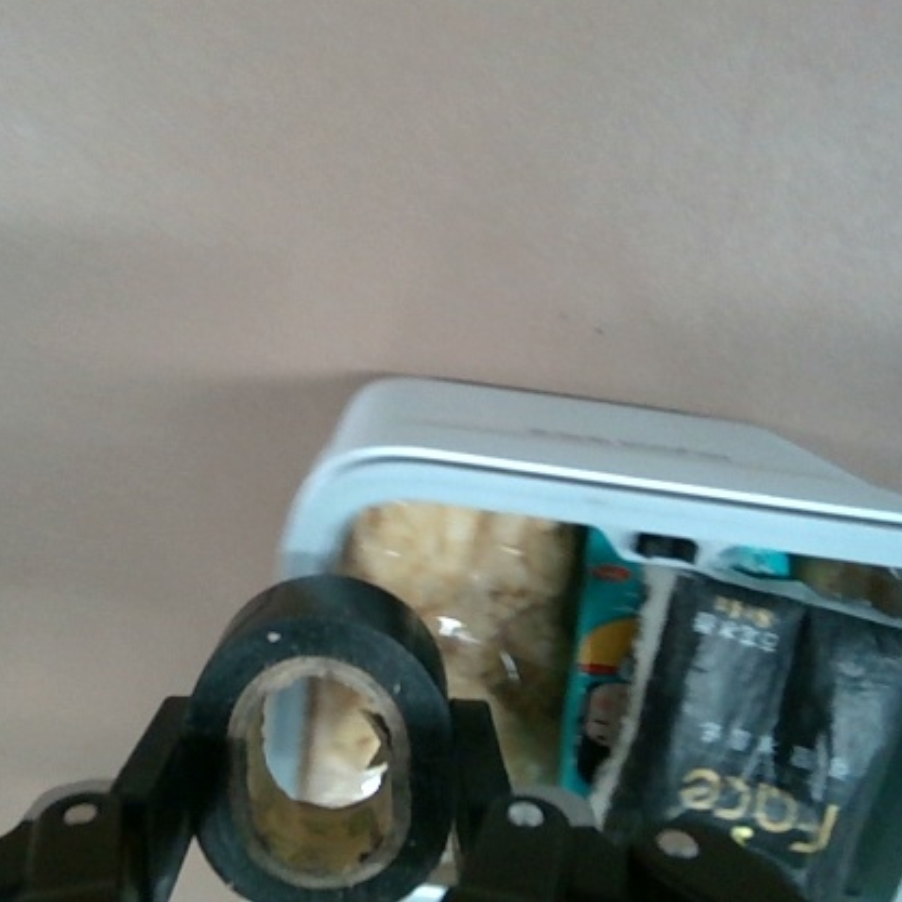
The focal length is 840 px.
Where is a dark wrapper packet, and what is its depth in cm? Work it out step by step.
Position in the image: (775, 697)
Edge pixels: (645, 694), (881, 770)
Apparent size = sqrt((881 - 645)^2 + (770 - 694)^2) = 248 px
Real size: about 5.0 cm
Distance = focal length * real size / apparent size = 840 * 5.0 / 248 = 16.9 cm
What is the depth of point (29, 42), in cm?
25.0
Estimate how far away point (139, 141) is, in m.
0.256
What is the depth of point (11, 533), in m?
0.293
